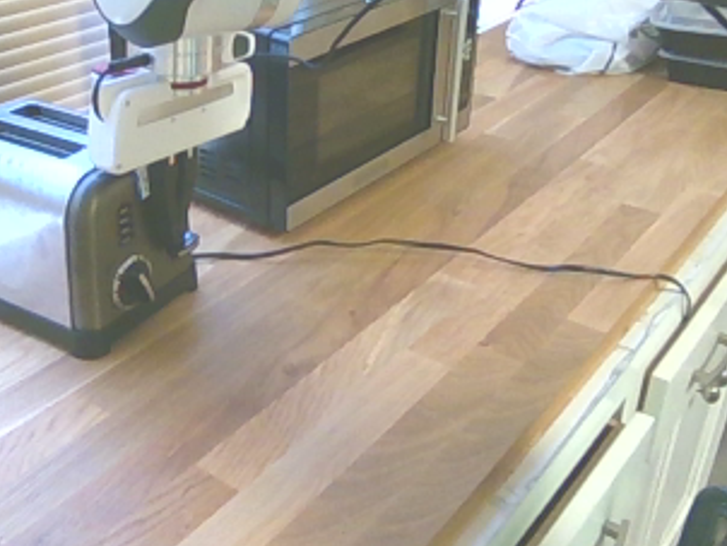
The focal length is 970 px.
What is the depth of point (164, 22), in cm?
70.7
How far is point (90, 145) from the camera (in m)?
0.845
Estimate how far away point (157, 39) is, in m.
0.722
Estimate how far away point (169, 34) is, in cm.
72.3
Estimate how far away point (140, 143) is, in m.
0.857
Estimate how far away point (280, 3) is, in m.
0.777
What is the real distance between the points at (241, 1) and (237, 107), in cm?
22.0
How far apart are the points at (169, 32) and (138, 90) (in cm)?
12.7
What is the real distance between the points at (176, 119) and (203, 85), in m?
0.039
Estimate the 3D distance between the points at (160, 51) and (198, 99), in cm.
8.0
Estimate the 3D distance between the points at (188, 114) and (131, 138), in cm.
7.7
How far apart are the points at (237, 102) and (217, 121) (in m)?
0.033
